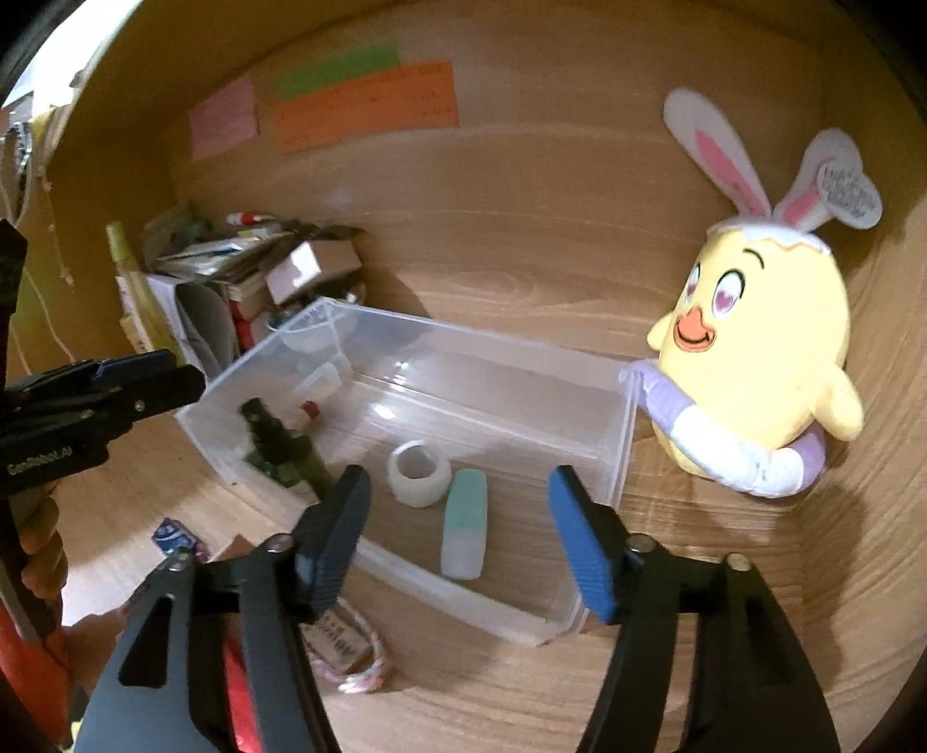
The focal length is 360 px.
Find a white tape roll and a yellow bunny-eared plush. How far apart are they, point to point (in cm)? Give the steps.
White tape roll: pixel (416, 466), depth ≈ 22.1 cm
Yellow bunny-eared plush: pixel (761, 359), depth ≈ 13.4 cm
Offset in the image plane ≈ 19.3 cm
Depth offset = 22.1 - 13.4 = 8.7 cm
Straight-line distance = √(offset in the image plane² + depth offset²) = √(19.3² + 8.7²) = 21.2 cm
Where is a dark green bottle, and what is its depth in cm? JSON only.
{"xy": [284, 456], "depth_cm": 17.2}
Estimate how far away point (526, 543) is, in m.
0.195
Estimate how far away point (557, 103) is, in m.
0.202
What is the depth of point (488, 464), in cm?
24.3
